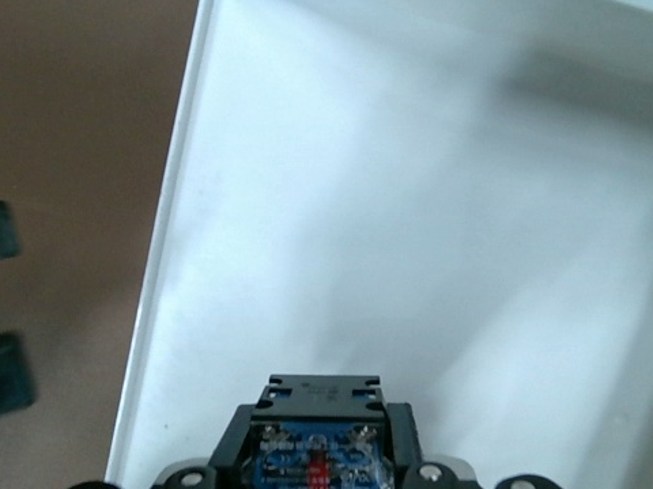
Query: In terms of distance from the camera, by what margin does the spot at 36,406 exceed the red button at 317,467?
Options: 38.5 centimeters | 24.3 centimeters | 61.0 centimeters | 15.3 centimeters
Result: 24.3 centimeters
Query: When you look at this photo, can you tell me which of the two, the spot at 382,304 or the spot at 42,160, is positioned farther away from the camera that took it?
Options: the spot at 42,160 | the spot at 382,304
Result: the spot at 42,160
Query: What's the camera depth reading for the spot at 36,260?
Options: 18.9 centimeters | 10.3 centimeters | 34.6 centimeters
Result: 34.6 centimeters
